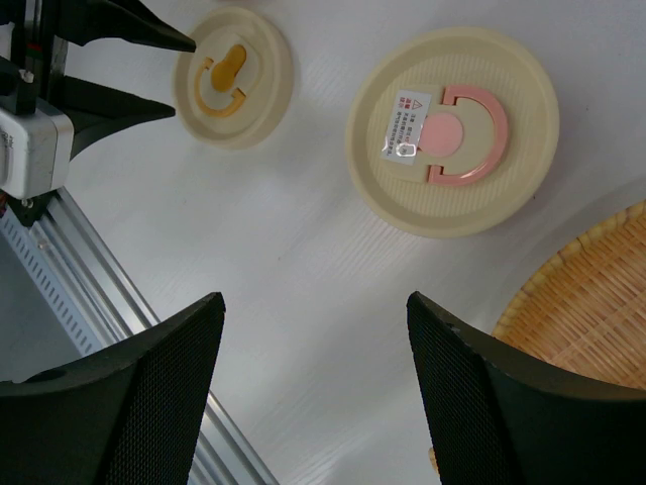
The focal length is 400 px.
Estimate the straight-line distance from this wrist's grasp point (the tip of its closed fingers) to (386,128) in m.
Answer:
0.127

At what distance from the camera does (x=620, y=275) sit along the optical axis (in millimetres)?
238

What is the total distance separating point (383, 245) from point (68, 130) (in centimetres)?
21.3

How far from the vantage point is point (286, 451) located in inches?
14.26

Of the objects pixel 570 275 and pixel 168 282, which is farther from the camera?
pixel 168 282

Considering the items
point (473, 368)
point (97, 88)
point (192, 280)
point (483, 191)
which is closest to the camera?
point (473, 368)

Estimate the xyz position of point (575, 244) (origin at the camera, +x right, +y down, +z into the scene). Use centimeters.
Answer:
(14.5, -0.1, 22.5)

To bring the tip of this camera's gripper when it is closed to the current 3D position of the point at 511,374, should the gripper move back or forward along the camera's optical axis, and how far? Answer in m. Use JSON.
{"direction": "back", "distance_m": 0.072}

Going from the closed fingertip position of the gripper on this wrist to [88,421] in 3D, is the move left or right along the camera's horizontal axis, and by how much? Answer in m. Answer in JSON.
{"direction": "left", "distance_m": 0.034}

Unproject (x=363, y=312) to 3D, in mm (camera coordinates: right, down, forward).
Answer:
(33, 53, 318)

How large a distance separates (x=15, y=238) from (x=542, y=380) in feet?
2.027

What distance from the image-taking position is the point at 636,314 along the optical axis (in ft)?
0.774

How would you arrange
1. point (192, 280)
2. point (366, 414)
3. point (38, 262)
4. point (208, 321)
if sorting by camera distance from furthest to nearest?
point (38, 262) → point (192, 280) → point (366, 414) → point (208, 321)

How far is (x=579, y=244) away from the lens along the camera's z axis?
22.5 cm

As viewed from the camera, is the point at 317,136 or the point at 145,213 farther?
the point at 145,213

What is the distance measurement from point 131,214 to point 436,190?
0.330 metres

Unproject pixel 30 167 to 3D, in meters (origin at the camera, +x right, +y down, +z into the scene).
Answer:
(-0.128, -0.035, 0.172)

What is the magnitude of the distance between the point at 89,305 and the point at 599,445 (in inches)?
20.22

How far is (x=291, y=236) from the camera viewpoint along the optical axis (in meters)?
0.340

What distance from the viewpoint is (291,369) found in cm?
35.2

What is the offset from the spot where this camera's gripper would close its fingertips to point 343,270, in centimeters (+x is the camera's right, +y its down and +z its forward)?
(2.1, 0.0, 17.3)

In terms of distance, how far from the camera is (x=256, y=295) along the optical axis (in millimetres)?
360

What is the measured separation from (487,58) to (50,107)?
8.46 inches

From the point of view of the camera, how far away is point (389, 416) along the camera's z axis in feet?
1.039

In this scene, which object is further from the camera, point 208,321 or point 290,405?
point 290,405

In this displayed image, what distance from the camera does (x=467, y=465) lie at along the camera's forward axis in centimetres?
9.1

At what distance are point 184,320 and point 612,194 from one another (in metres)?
0.260
